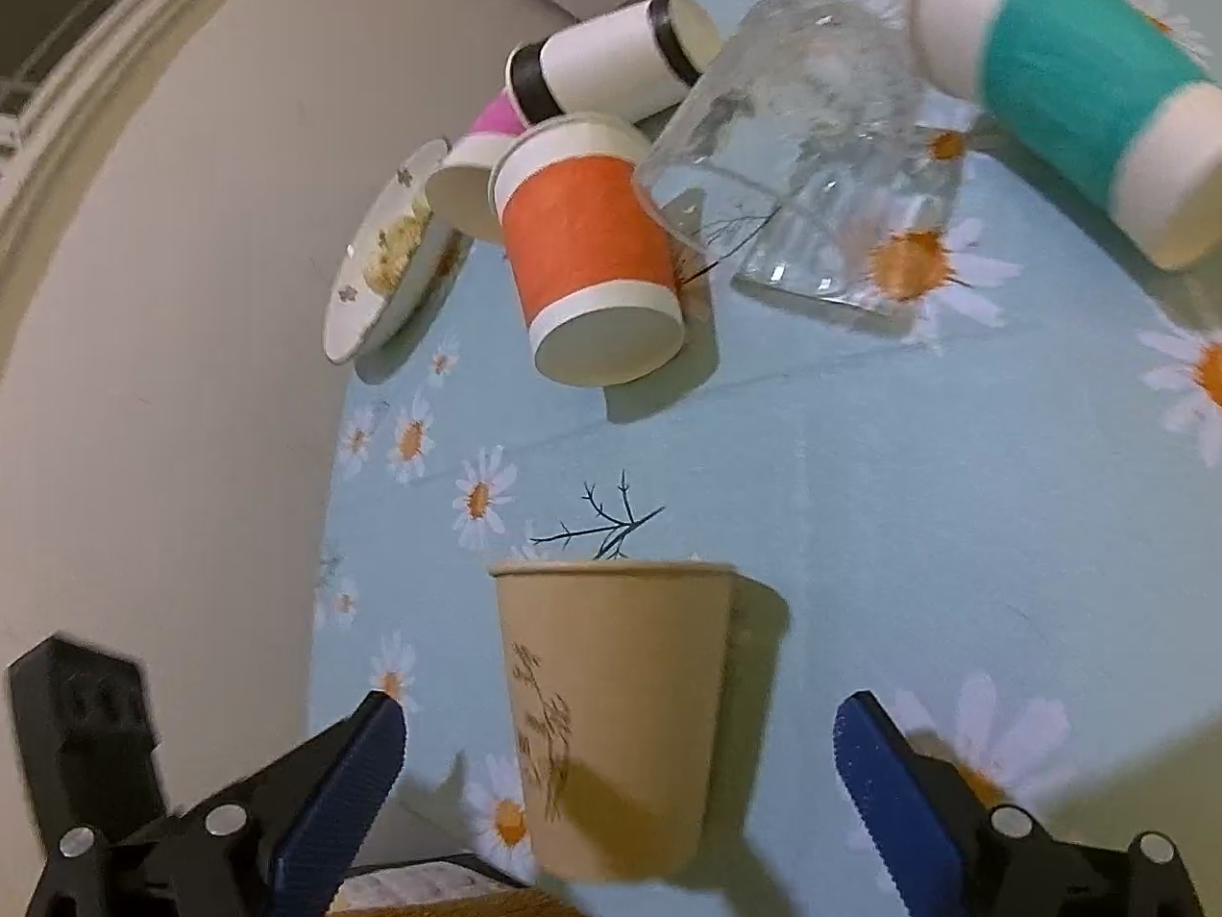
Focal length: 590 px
As the camera sees it, how much left or right, up or down, and forward or back does the tan cup at (x=612, y=651) need to travel to get to the orange-banded cup at (x=591, y=264)? Report lengths in inches. Round it.
left: 0, up: 5 and forward: 2
Does the tan cup at (x=612, y=651) span less than 3 in in width?
yes
